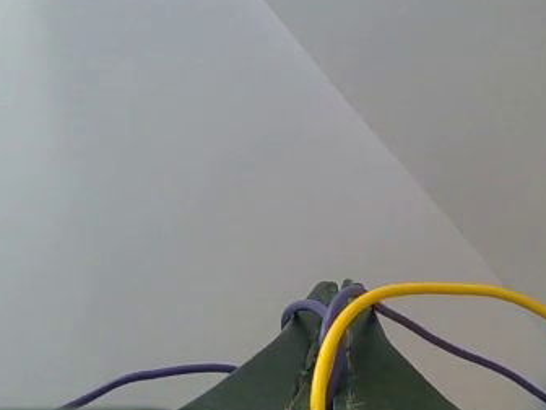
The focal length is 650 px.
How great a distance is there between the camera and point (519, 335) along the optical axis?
874mm

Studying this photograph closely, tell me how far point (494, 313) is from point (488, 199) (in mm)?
181

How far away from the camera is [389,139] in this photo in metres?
0.851

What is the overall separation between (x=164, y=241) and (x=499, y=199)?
407 mm

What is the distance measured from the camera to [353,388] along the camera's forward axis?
0.280 ft

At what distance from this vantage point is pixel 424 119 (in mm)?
773

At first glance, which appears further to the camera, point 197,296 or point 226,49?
point 226,49

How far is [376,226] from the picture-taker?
835 millimetres

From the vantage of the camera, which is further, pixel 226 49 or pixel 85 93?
pixel 226 49

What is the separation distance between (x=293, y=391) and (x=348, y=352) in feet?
0.052

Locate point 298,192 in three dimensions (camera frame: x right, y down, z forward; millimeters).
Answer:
(33, -15, 811)

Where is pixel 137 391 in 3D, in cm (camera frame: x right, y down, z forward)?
(-14.3, 20.0, 70.9)

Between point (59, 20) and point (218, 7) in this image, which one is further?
point (218, 7)

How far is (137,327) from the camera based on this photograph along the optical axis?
0.725 m

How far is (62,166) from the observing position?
734 mm

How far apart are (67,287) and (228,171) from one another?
22.1 cm

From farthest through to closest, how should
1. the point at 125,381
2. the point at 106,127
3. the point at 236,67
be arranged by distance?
the point at 236,67 → the point at 106,127 → the point at 125,381

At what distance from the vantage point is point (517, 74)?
62.2cm

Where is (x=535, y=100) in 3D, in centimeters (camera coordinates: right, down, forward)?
(26.9, -10.8, 63.1)

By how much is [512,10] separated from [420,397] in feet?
1.888

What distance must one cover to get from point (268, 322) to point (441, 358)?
0.801 ft

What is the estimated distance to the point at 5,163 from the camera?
71.7 cm

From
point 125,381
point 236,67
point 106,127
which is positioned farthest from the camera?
point 236,67
